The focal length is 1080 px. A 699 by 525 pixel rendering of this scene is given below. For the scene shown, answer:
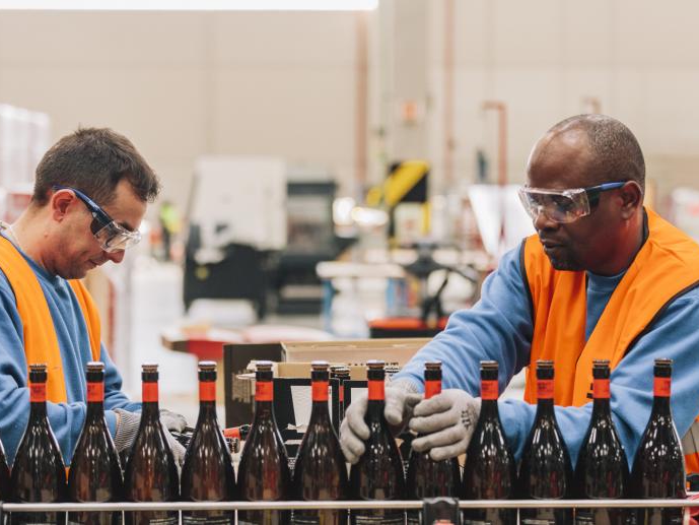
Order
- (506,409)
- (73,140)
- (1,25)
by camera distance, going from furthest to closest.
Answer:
(1,25)
(73,140)
(506,409)

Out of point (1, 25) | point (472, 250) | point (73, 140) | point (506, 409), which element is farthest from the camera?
point (1, 25)

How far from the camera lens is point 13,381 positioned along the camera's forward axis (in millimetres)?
2119

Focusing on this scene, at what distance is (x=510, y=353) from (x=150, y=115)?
70.3 ft

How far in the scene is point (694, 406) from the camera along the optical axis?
2.11 metres

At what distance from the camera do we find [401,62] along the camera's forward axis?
11.6m

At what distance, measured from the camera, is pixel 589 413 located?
2019 mm

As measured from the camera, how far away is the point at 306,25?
2319 cm

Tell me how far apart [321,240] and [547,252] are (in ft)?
40.1

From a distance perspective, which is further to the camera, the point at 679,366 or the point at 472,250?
the point at 472,250

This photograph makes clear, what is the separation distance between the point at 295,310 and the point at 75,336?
12.1 meters

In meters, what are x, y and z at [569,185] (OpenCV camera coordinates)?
(0.47, -0.17, 2.31)

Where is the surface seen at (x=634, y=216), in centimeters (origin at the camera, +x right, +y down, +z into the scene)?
(63, -10, 237)

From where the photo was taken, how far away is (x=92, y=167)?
240 cm

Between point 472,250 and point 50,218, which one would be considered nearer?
point 50,218

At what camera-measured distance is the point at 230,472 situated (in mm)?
2033

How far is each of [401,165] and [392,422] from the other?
30.8 feet

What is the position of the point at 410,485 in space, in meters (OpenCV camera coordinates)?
(0.11, 0.42, 2.03)

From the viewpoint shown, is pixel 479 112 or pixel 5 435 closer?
pixel 5 435

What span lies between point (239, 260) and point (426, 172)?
360 cm

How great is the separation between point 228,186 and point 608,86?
12.1 metres

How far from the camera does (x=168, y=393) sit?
7.84 m

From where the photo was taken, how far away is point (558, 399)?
2.50 meters
